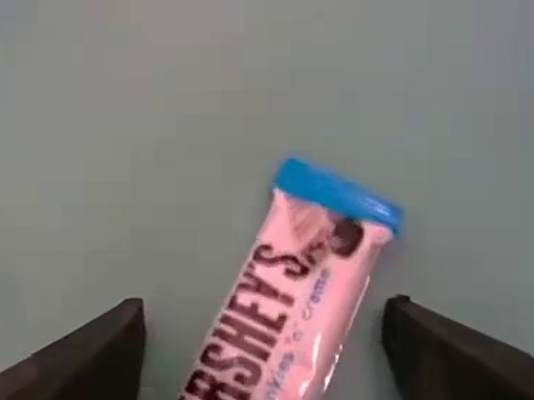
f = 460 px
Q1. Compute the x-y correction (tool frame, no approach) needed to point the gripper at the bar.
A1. 0.1 cm to the left, then 0.3 cm down

